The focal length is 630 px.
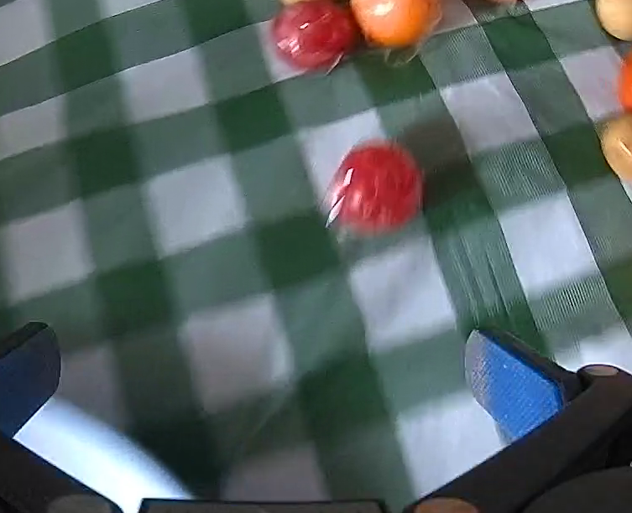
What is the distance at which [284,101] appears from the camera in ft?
0.78

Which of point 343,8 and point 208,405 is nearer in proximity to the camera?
point 208,405

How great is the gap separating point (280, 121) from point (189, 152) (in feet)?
0.12

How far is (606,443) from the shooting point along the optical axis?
0.270ft

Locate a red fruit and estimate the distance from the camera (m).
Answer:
(375, 188), 0.206 m

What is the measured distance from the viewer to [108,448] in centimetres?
17.0

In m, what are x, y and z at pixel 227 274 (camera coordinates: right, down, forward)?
(-0.030, 0.006, 0.215)

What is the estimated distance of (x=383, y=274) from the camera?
215 millimetres

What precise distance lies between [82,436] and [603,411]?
0.472 ft

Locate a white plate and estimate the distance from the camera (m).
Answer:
[92, 458], 0.174 m

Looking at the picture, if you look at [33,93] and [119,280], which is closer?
[119,280]

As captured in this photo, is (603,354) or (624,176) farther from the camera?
(624,176)

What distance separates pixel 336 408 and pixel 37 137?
0.16m

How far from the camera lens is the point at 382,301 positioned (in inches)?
8.34

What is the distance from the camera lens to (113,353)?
0.21 metres

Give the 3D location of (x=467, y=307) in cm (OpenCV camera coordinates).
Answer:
(5.2, 1.8, 21.2)

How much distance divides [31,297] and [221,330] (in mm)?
72

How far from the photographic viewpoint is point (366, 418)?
0.653 feet

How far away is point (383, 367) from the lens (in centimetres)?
20.4
